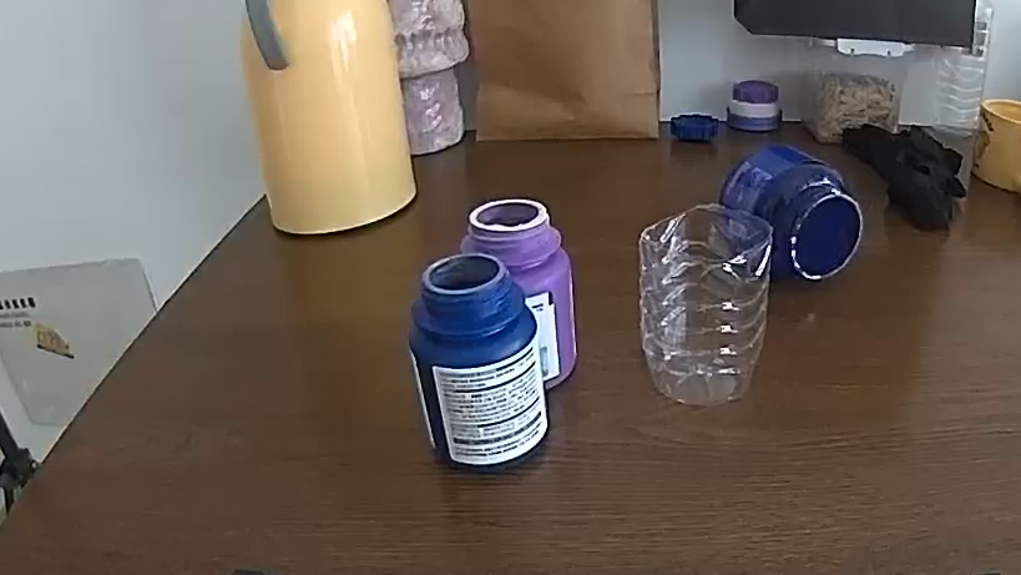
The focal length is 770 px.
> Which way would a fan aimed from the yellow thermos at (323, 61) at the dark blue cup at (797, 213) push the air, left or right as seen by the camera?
right
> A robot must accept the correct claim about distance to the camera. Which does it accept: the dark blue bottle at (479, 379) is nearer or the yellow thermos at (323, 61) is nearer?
the dark blue bottle is nearer
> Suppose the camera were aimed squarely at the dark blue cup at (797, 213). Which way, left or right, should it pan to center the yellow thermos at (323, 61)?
left
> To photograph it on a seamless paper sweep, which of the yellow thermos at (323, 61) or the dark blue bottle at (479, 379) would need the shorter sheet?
the dark blue bottle
